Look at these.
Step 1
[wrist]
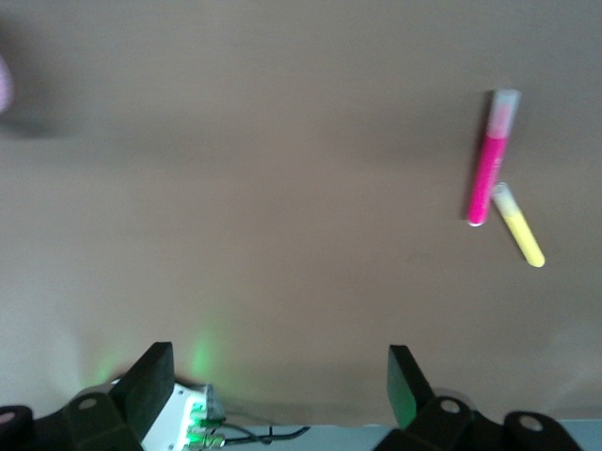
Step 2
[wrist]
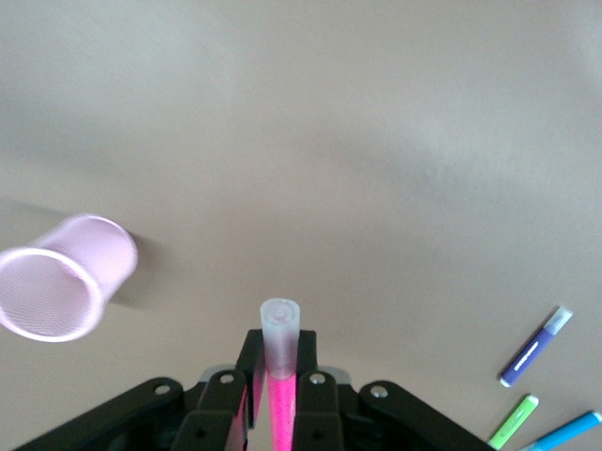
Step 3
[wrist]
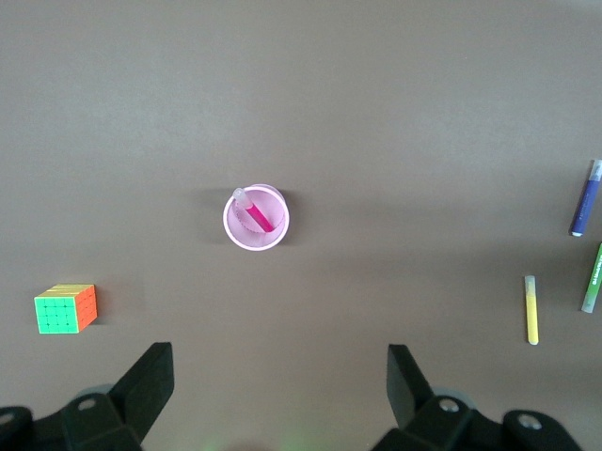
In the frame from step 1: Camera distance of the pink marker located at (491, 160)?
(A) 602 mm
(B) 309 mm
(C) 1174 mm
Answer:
B
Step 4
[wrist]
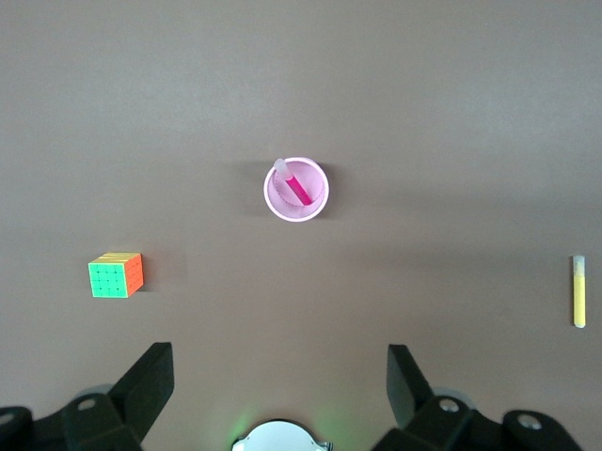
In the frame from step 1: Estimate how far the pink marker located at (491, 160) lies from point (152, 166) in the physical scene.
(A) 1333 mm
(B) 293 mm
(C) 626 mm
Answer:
B
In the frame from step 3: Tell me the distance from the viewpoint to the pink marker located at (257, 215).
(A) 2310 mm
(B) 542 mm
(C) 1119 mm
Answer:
B
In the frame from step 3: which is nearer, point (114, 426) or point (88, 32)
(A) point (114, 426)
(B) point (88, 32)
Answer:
A
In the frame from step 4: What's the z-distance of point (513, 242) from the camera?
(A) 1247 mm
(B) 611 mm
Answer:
B
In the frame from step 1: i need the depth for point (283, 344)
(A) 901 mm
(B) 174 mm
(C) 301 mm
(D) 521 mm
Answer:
D
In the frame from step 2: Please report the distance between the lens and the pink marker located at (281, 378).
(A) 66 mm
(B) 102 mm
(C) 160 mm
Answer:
C
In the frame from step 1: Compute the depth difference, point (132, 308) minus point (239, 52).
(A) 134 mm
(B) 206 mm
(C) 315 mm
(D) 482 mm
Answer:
B
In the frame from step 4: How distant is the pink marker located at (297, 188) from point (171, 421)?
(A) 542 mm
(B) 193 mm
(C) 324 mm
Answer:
A
